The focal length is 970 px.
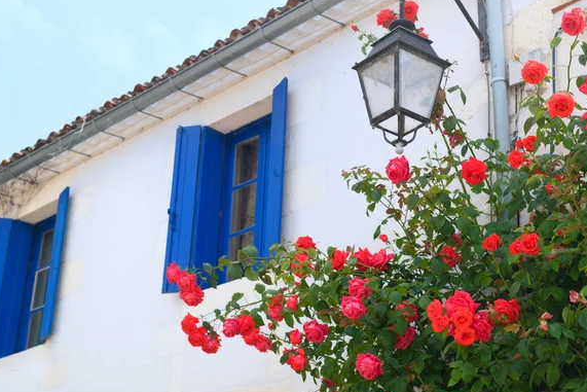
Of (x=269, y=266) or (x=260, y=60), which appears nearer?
(x=269, y=266)

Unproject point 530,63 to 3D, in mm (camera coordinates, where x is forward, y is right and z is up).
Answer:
(4365, 1073, 599)

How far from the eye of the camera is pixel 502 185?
15.9 feet

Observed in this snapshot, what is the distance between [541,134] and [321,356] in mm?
1543

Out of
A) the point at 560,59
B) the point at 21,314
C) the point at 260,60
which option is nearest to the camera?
the point at 560,59

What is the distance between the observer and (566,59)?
520cm

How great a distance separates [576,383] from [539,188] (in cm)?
110

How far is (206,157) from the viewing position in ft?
24.0

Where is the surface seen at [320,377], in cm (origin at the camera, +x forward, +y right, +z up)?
(521, 14, -98)

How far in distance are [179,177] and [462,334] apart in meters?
3.88

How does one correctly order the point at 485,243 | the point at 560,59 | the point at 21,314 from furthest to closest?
the point at 21,314, the point at 560,59, the point at 485,243

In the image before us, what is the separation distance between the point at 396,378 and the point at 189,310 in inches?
104

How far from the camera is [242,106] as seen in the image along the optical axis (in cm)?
720

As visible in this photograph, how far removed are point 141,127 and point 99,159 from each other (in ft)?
2.21

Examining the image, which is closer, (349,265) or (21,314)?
(349,265)

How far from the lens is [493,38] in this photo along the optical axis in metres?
5.50

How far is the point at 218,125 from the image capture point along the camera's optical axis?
743 cm

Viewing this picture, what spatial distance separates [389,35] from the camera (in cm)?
474

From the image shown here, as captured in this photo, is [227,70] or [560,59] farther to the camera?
[227,70]

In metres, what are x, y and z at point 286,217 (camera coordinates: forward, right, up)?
(6.48, -0.05, -0.14)

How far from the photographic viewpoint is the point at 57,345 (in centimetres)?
792

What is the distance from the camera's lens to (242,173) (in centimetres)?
741

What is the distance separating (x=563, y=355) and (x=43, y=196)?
20.1 feet
